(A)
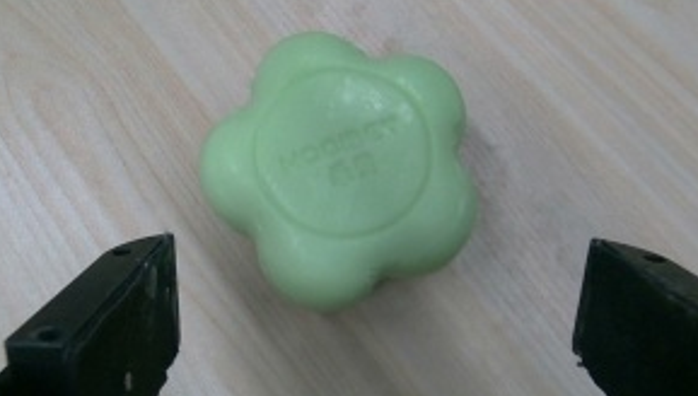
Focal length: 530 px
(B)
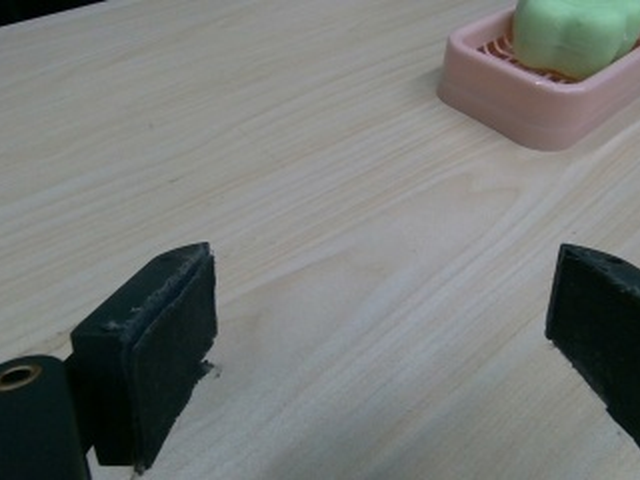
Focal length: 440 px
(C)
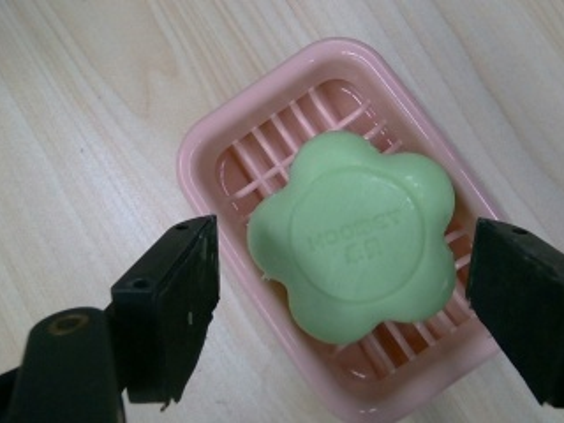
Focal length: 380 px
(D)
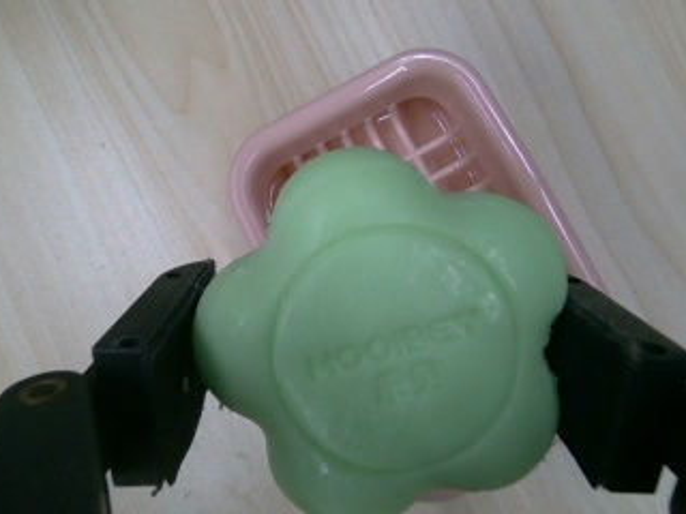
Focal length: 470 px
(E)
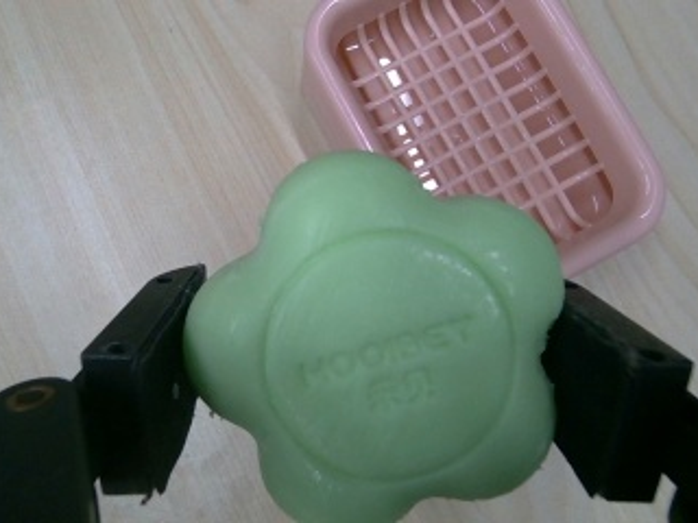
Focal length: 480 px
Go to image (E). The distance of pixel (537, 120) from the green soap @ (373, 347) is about 14.6 centimetres.
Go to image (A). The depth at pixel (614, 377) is 8.5 centimetres.
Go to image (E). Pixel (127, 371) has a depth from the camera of 6.1 centimetres.
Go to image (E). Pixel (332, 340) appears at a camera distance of 6.2 centimetres.
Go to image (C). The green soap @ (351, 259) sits 10.6 centimetres from the camera.
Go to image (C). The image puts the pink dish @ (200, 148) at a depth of 13.6 centimetres.
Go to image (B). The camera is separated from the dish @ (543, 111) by 20.6 centimetres.
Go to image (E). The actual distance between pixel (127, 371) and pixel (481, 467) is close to 5.0 centimetres.
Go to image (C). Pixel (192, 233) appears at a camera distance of 8.1 centimetres.
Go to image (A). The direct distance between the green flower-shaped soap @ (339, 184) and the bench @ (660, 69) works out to 11.4 centimetres.
